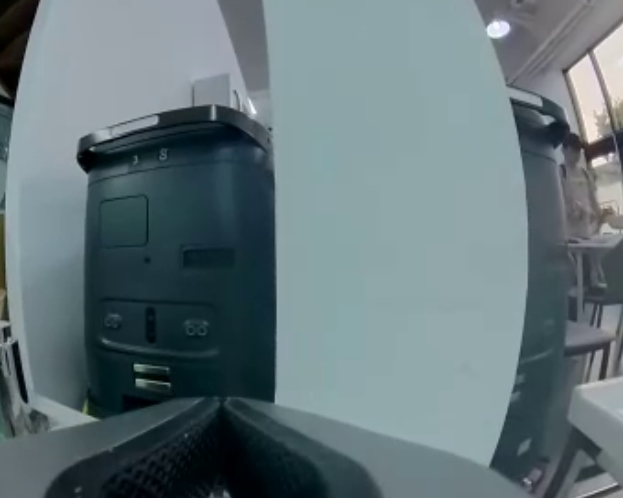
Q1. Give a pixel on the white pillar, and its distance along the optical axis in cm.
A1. column 367, row 134, 22.4 cm

